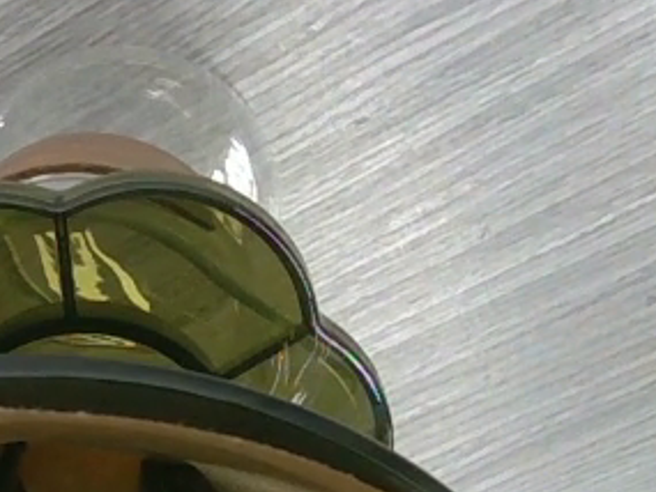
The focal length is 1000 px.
- Please compute the straight-line distance between the point at [180, 263] and the point at [256, 435]. Give it in meters. Roughly is fine.
- 0.05 m
- How much distance separates the camera from the point at [399, 125] (meters)? Roughly is fine.
- 0.29 m
- If I drew a straight line from the point at [399, 125] to the point at [521, 67], how long would it be (meters)? Roughly is fine.
- 0.03 m
- Do you think the point at [178, 403] or the point at [521, 67] is closer to the camera?
- the point at [178, 403]
- Ranking the point at [84, 295] and the point at [256, 435] by distance from the camera, which comes out farther?
- the point at [84, 295]
- which is deeper the point at [180, 263] or the point at [323, 173]
- the point at [323, 173]
- The point at [178, 403] is how far from the point at [323, 173] (meters)? Roughly is fine.
- 0.19 m
